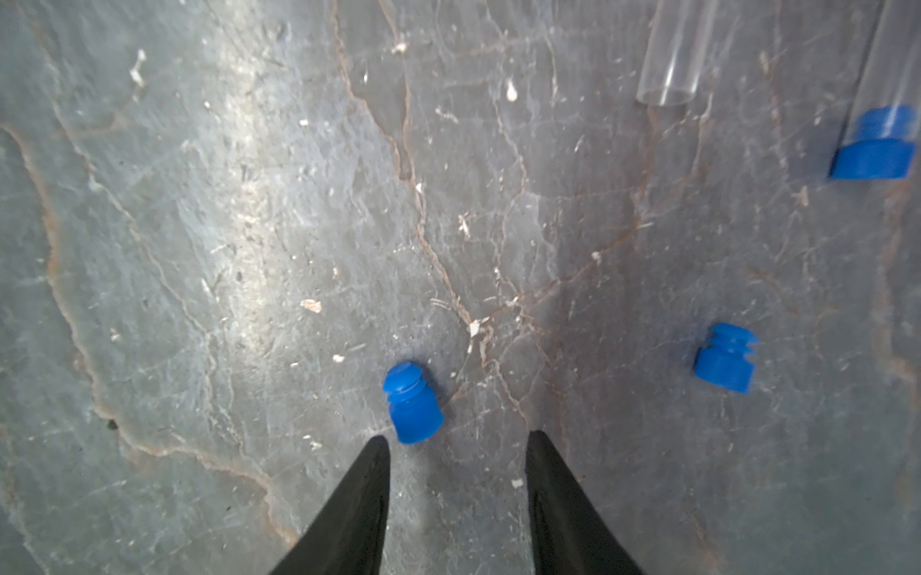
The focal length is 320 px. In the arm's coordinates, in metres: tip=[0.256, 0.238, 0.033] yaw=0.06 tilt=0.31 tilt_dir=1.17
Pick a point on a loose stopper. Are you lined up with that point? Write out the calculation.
Loose stopper: pixel (413, 403)
Going straight down, the gripper lands at: (446, 414)
Offset right in the image ≈ -0.011 m
Offset up in the image ≈ 0.009 m
Image right, in the arm's axes = (cos(yaw), sin(yaw)) = (cos(0.06), sin(0.06)) = (0.998, 0.060)
Image up, in the arm's axes = (-sin(yaw), cos(yaw)) = (-0.060, 0.998)
Move = offset right · image right + offset up · image up = -0.011 · (0.998, 0.060) + 0.009 · (-0.060, 0.998) = (-0.012, 0.008) m
New position = tip + move = (0.256, 0.238) + (-0.012, 0.008) = (0.244, 0.246) m
Distance to move = √((-0.012)² + 0.008²) = 0.014 m
Lined up (within 0.02 m)? 0.014 < 0.02, so yes
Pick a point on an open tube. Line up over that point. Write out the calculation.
Open tube: pixel (668, 64)
Going straight down, the gripper lands at: (446, 414)
Offset right in the image ≈ 0.070 m
Offset up in the image ≈ 0.110 m
Image right, in the arm's axes = (cos(yaw), sin(yaw)) = (cos(0.06), sin(0.06)) = (0.998, 0.060)
Image up, in the arm's axes = (-sin(yaw), cos(yaw)) = (-0.060, 0.998)
Move = offset right · image right + offset up · image up = 0.070 · (0.998, 0.060) + 0.110 · (-0.060, 0.998) = (0.063, 0.114) m
New position = tip + move = (0.256, 0.238) + (0.063, 0.114) = (0.319, 0.352) m
Distance to move = √(0.063² + 0.114²) = 0.130 m
Already lined up (within 0.02 m)? 0.130 ≥ 0.02, so no
